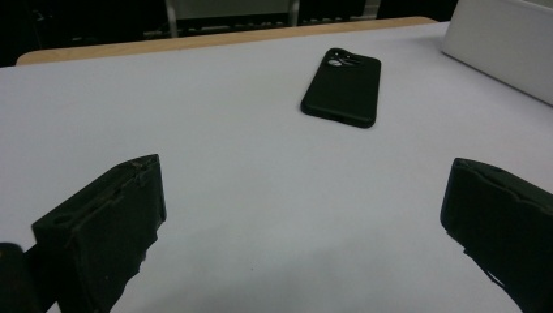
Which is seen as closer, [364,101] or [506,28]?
[364,101]

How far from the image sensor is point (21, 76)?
0.306 m

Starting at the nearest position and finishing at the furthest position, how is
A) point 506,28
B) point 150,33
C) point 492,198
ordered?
1. point 492,198
2. point 506,28
3. point 150,33

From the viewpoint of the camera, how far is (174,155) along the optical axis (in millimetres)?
233

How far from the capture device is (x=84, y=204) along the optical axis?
6.2 centimetres

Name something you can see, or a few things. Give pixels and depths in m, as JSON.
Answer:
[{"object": "white tray", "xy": [502, 44], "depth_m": 0.372}]

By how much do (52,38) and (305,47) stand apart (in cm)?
149.6

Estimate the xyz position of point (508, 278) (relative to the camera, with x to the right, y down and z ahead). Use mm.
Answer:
(55, 29, 67)

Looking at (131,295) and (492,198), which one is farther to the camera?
(131,295)

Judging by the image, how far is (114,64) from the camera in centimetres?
34.2

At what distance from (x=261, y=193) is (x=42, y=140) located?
0.191 metres

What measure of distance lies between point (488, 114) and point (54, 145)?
439 millimetres

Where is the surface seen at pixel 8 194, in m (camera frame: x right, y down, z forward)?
(-0.184, 0.026, 0.193)

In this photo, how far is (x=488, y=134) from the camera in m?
0.293

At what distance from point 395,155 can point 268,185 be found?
4.83 inches

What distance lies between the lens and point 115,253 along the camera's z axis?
0.219 feet

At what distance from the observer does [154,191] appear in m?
0.083

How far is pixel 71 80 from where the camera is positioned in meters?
0.308
